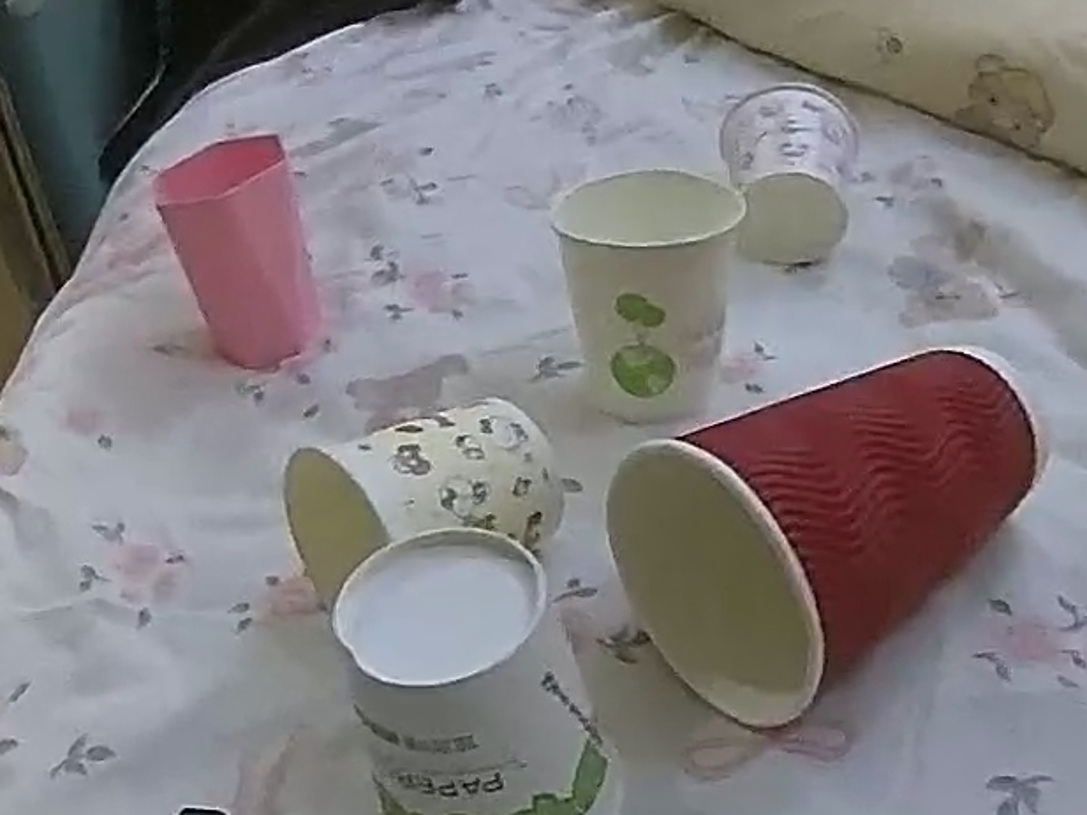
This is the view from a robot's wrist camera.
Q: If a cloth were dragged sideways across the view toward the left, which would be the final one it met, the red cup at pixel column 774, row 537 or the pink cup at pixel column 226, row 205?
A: the pink cup
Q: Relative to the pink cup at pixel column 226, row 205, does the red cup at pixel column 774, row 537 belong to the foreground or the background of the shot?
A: the foreground
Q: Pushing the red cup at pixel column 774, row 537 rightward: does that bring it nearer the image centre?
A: no
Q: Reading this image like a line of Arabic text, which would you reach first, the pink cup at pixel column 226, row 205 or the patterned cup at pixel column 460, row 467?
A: the patterned cup
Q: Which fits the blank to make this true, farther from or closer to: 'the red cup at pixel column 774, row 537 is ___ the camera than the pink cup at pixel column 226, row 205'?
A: closer to
